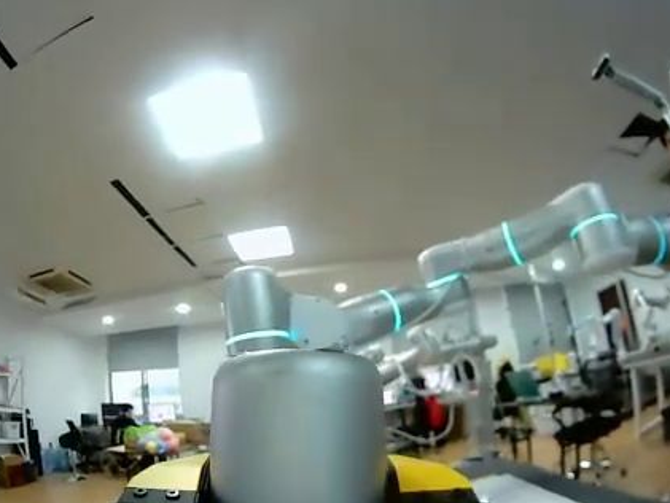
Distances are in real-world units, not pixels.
Q: How far is the spot at pixel [276, 215] from the spot at pixel [42, 225]? Tell me briefly.
A: Just about 2.22 m.
Q: How far is the spot at pixel [185, 62] from the spot at pixel [422, 182]? Tell me briefly.
A: Just about 2.14 m.
Q: How far is the spot at pixel [455, 167] from the spot at pixel [467, 223]? Tell me briefly.
A: Just about 1.11 m.
Q: How much distance separates the camera from the spot at pixel [276, 215]? Answer in a sentence.
A: The depth is 3.07 m.
